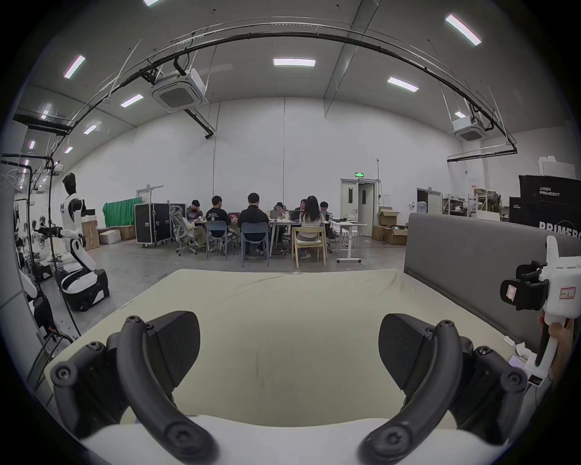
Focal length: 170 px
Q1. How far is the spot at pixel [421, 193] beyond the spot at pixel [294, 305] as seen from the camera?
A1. 529 cm

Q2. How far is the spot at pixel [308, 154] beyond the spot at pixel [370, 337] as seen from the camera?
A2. 512 cm

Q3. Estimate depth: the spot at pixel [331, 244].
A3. 488 cm

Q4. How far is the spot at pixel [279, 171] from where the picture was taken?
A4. 575 cm

